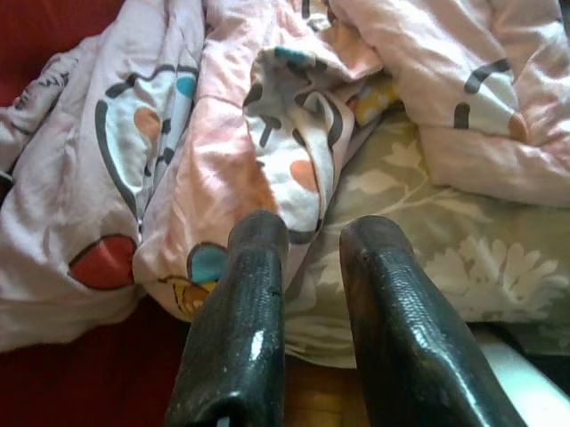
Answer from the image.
How much is the distance from the surface at (205,126) to the surface at (538,121)? Tell me briefly. 10 inches
Taking the surface at (538,121) as the reference, how far behind it is the surface at (205,126) in depth? Answer in a sentence. It's 3 inches deeper.
I'm wondering how far the surface at (557,226) is from the surface at (228,124). Tell me briefly. Just about 11 inches.
How far is the surface at (438,126) from the surface at (316,247)? Tell me briefly. Estimated: 5 inches.
